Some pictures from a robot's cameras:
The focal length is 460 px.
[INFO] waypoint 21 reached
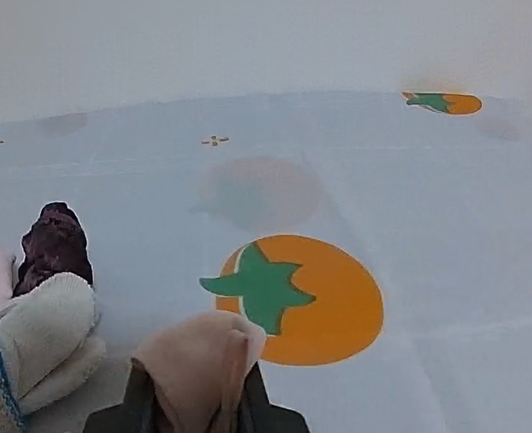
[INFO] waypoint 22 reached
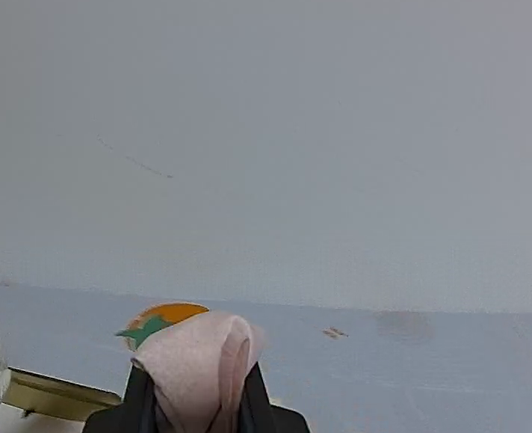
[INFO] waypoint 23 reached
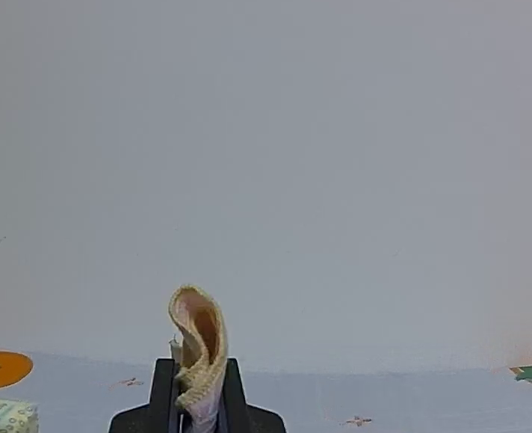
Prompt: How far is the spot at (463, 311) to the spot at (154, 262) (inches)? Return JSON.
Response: {"answer_in": 11.4}

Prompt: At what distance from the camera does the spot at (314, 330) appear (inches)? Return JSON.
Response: {"answer_in": 15.9}

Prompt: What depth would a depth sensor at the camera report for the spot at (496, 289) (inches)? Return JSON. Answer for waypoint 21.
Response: {"answer_in": 8.0}

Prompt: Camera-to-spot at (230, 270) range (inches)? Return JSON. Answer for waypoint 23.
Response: {"answer_in": 15.6}

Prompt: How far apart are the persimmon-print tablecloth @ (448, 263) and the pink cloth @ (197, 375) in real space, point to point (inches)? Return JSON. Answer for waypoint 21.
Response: {"answer_in": 6.4}

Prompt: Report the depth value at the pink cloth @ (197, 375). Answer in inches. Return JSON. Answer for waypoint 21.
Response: {"answer_in": 3.8}

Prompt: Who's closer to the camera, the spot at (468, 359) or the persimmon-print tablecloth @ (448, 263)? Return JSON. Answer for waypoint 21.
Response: {"answer": "spot at (468, 359)"}

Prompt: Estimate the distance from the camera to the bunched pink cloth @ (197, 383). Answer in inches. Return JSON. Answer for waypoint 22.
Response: {"answer_in": 3.9}

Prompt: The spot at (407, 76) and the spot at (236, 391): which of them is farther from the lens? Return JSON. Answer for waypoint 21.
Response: {"answer": "spot at (407, 76)"}

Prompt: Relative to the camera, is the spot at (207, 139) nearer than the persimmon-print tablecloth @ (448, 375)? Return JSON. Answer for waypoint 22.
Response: {"answer": false}

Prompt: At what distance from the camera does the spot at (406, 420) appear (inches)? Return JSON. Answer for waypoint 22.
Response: {"answer_in": 9.8}

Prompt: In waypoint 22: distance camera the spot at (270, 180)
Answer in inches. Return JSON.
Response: {"answer_in": 14.0}

